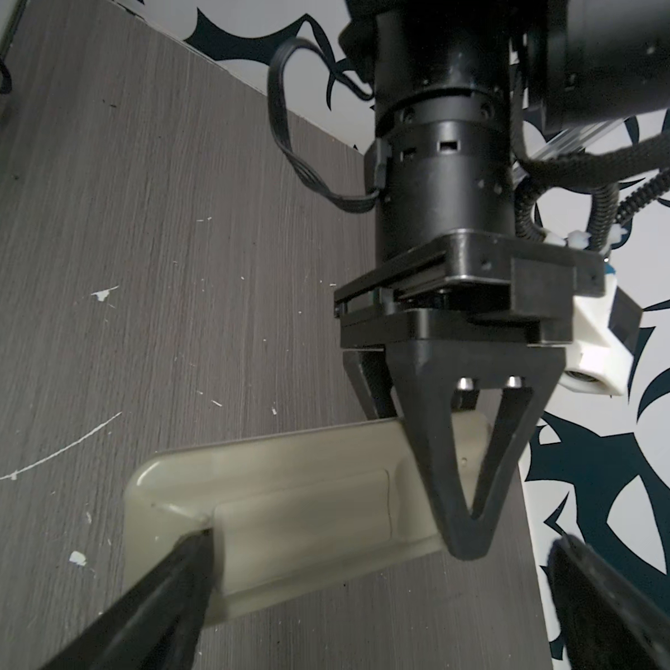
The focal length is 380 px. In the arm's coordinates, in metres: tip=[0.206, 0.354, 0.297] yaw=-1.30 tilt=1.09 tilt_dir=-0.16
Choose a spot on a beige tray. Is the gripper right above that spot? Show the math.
Beige tray: at (288, 503)
Where the gripper would land: (311, 551)
Gap right in the image: about -0.009 m
Gap up in the image: about 0.012 m
Image right, in the arm's axes = (cos(yaw), sin(yaw)) = (cos(-1.30), sin(-1.30)) = (0.267, -0.964)
Image up, in the arm's axes = (-sin(yaw), cos(yaw)) = (0.964, 0.267)
Move = gap right * image right + gap up * image up = -0.009 * (0.267, -0.964) + 0.012 * (0.964, 0.267) = (0.009, 0.012) m
Target = tip + move = (0.206, 0.354) + (0.009, 0.012) = (0.215, 0.366) m
Distance to move = sqrt(0.009^2 + 0.012^2) = 0.015 m
Lined up (within 0.02 m)? 0.015 < 0.02, so yes
